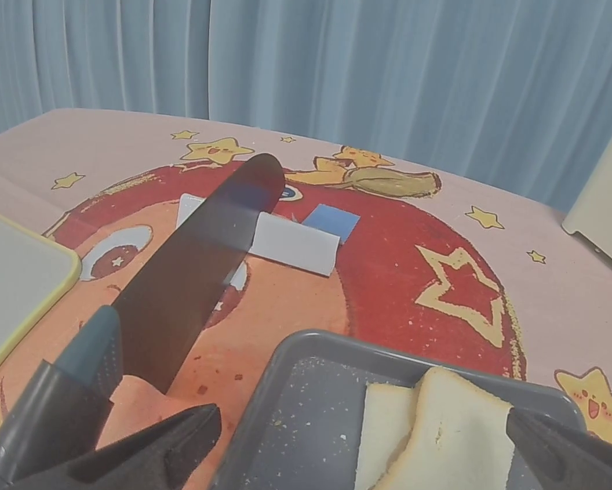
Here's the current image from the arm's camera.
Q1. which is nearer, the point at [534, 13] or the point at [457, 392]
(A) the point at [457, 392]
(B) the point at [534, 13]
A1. A

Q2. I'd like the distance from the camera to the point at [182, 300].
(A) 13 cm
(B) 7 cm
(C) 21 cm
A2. A

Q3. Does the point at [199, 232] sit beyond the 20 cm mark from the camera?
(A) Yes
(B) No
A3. B

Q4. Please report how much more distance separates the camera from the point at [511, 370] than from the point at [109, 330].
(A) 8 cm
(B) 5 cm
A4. B

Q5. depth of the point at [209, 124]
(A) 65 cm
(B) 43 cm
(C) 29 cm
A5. B

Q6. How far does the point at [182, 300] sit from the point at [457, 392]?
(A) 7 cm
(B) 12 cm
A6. B

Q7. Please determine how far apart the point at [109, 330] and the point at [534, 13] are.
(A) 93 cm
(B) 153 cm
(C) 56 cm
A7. A

